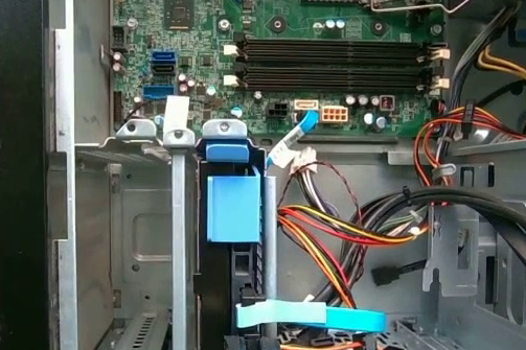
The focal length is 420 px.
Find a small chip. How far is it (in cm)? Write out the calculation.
Pixel: (180, 17)
Edge pixels: (164, 13), (193, 13)
Span in pixels = 193 − 164 = 29 px
Physical span ≈ 2.1 cm
Depth = focal length × physical span ÷ span in pixels = 420 × 2.1 ÷ 29 = 30.4 cm
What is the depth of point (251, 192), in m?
0.16
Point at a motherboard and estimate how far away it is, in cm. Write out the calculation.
Pixel: (261, 28)
Edge pixels: (112, 39), (442, 39)
Span in pixels = 442 − 112 = 330 px
Physical span ≈ 24.0 cm
Depth = focal length × physical span ÷ span in pixels = 420 × 24.0 ÷ 330 = 30.5 cm
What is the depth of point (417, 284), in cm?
32.5
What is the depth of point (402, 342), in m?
0.30
